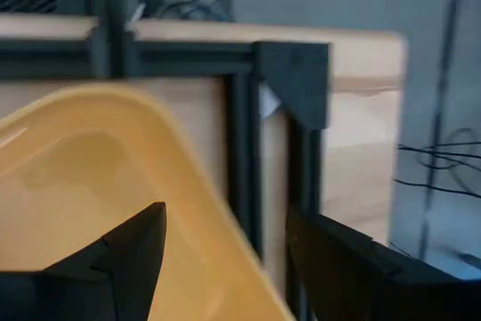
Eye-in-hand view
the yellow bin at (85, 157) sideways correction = left 7.9 cm
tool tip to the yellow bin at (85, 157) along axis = 6.6 cm
